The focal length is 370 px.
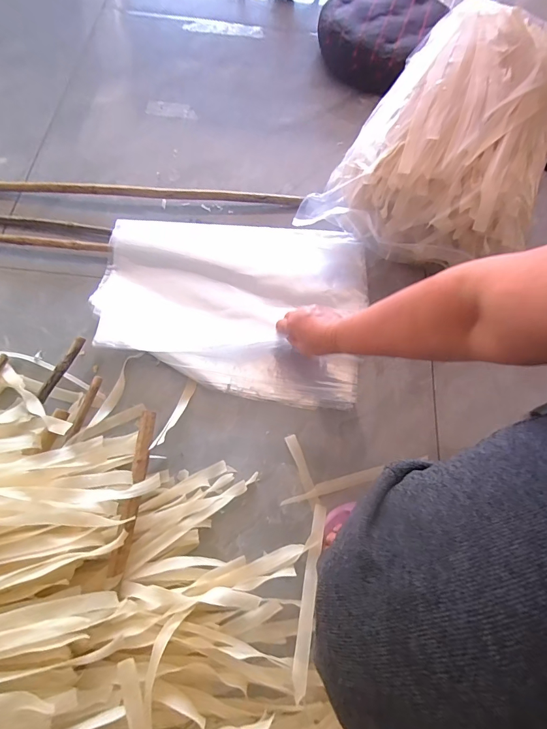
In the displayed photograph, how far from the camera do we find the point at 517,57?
0.56 m

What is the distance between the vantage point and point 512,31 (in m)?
0.55

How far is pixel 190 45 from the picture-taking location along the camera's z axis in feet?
2.98

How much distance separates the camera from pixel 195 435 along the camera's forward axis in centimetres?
57.7

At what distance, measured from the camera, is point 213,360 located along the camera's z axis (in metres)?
0.60

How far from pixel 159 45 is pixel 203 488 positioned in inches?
40.17

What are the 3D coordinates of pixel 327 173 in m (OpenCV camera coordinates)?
(0.115, -0.408, 0.790)

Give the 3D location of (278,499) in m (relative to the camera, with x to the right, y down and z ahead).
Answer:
(0.007, 0.200, 0.551)

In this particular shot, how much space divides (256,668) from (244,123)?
1.00 meters

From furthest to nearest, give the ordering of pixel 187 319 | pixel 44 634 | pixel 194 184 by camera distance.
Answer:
pixel 194 184
pixel 187 319
pixel 44 634

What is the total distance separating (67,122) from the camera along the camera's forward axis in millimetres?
796

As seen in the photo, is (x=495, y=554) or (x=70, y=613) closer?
(x=495, y=554)

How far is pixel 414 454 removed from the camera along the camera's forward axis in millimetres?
586

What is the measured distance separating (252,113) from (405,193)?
0.51m

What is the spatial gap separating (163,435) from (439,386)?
0.47m

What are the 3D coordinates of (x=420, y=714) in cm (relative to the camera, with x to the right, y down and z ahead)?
(5.5, 13.2, 14.0)

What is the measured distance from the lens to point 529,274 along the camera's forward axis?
0.26 m

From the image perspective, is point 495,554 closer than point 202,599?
Yes

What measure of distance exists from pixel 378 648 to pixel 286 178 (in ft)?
2.65

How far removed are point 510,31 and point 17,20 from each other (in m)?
1.12

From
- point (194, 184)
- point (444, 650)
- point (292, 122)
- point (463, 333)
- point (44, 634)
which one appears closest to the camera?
point (444, 650)

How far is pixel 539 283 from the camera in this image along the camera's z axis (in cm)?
24.9

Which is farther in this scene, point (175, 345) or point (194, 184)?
point (194, 184)
